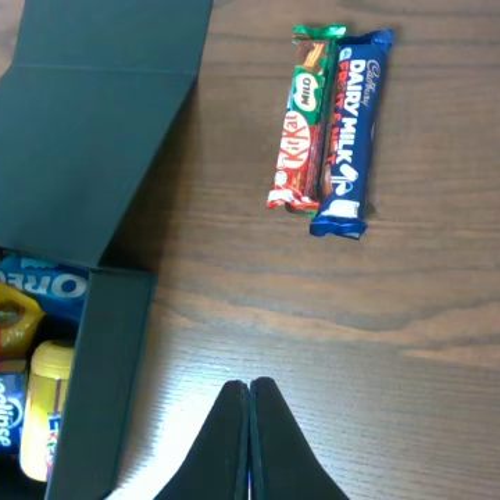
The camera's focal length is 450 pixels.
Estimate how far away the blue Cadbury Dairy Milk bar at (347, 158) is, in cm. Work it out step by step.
Physical span ≈ 14.1 cm
Edge pixels: (337, 234), (366, 33)
Span in pixels = √((366 - 337)² + (234 - 33)²) = 203 px
Distance from the camera = focal length × physical span / span in pixels = 450 × 14.1 / 203 = 31.3 cm
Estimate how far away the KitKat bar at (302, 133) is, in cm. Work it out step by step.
Physical span ≈ 13.2 cm
Edge pixels: (291, 209), (319, 28)
Span in pixels = √((319 - 291)² + (209 - 28)²) = 183 px
Distance from the camera = focal length × physical span / span in pixels = 450 × 13.2 / 183 = 32.5 cm
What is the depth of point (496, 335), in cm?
28.3
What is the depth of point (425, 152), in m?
0.306
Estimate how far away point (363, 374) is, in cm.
30.6
